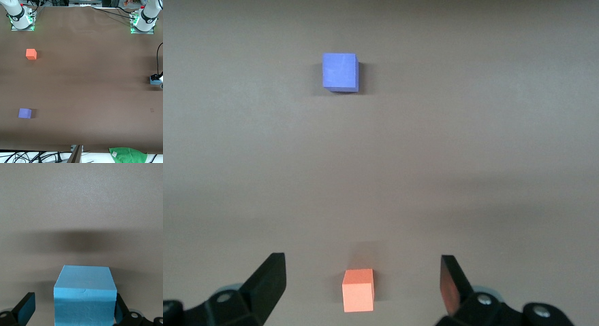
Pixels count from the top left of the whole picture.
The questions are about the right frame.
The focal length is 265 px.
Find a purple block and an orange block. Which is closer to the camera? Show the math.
Purple block: at (341, 72), depth ≈ 47.5 cm
Orange block: at (358, 290), depth ≈ 54.1 cm
Compare the depths: 47.5 < 54.1
Closer to the camera: purple block
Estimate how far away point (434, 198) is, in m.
0.571
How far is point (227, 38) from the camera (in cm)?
52.4
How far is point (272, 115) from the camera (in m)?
0.545
